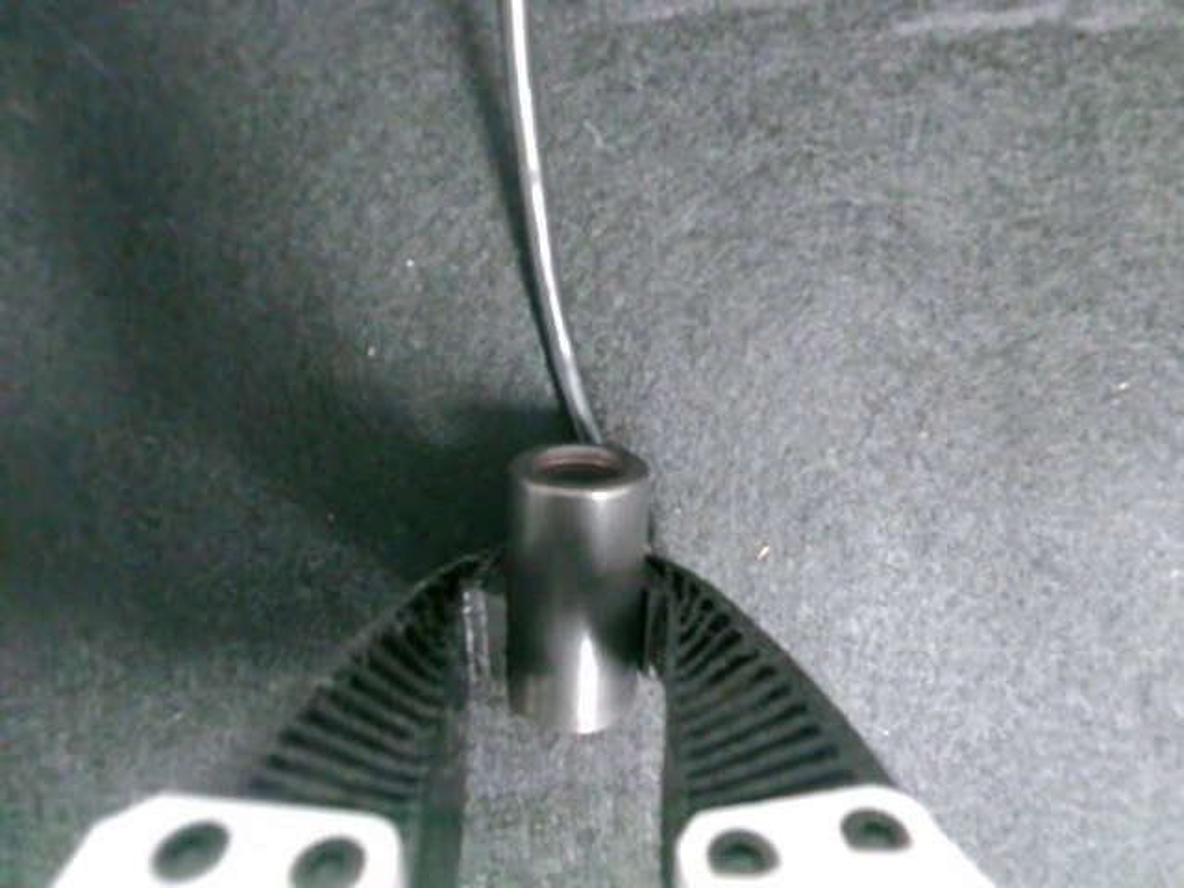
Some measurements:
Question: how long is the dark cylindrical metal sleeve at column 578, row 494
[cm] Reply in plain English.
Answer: The object referred to as the dark cylindrical metal sleeve at column 578, row 494 is roughly 4 centimetres long.

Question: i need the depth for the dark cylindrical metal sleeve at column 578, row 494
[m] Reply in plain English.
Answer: Along the camera's viewing axis, the dark cylindrical metal sleeve at column 578, row 494 is 0.10 metres out.

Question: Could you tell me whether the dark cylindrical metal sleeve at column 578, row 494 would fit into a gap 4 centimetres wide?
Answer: Yes.

